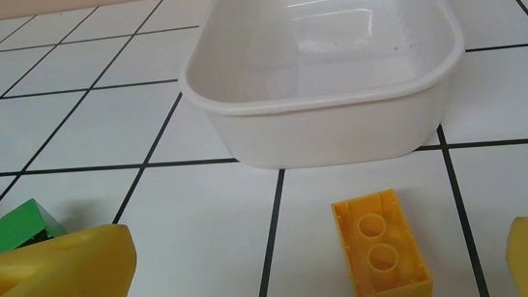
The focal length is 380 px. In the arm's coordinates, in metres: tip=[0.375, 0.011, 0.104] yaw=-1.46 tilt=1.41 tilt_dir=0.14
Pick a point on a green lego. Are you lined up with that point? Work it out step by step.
Green lego: pixel (24, 222)
Going straight down, the gripper lands: below the image
Offset right in the image ≈ -0.164 m
Offset up in the image ≈ 0.067 m
Image right, in the arm's axes = (cos(yaw), sin(yaw)) = (cos(-1.46), sin(-1.46)) = (0.111, -0.994)
Image up, in the arm's axes = (-sin(yaw), cos(yaw)) = (0.994, 0.111)
Move = offset right * image right + offset up * image up = -0.164 * (0.111, -0.994) + 0.067 * (0.994, 0.111) = (0.048, 0.170) m
Target = tip + move = (0.375, 0.011) + (0.048, 0.170) = (0.423, 0.181) m
Distance to move = sqrt(0.048^2 + 0.170^2) = 0.177 m
Lined up (within 0.02 m)? 0.177 >= 0.02, so no
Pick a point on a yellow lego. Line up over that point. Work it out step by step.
Yellow lego: pixel (382, 252)
Going straight down, the gripper lands: below the image
Offset right in the image ≈ 0.019 m
Offset up in the image ≈ 0.040 m
Image right, in the arm's axes = (cos(yaw), sin(yaw)) = (cos(-1.46), sin(-1.46)) = (0.111, -0.994)
Image up, in the arm's axes = (-sin(yaw), cos(yaw)) = (0.994, 0.111)
Move = offset right * image right + offset up * image up = 0.019 * (0.111, -0.994) + 0.040 * (0.994, 0.111) = (0.042, -0.014) m
Target = tip + move = (0.375, 0.011) + (0.042, -0.014) = (0.417, -0.003) m
Distance to move = sqrt(0.042^2 + (-0.014)^2) = 0.044 m
Lined up before the move (within 0.02 m)? 0.044 >= 0.02, so no
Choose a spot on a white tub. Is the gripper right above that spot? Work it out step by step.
White tub: pixel (324, 48)
Going straight down, the gripper lands: below the image
Offset right in the image ≈ -0.002 m
Offset up in the image ≈ 0.247 m
Image right, in the arm's axes = (cos(yaw), sin(yaw)) = (cos(-1.46), sin(-1.46)) = (0.111, -0.994)
Image up, in the arm's axes = (-sin(yaw), cos(yaw)) = (0.994, 0.111)
Move = offset right * image right + offset up * image up = -0.002 * (0.111, -0.994) + 0.247 * (0.994, 0.111) = (0.245, 0.029) m
Target = tip + move = (0.375, 0.011) + (0.245, 0.029) = (0.620, 0.040) m
Distance to move = sqrt(0.245^2 + 0.029^2) = 0.247 m
Lined up (within 0.02 m)? 0.247 >= 0.02, so no
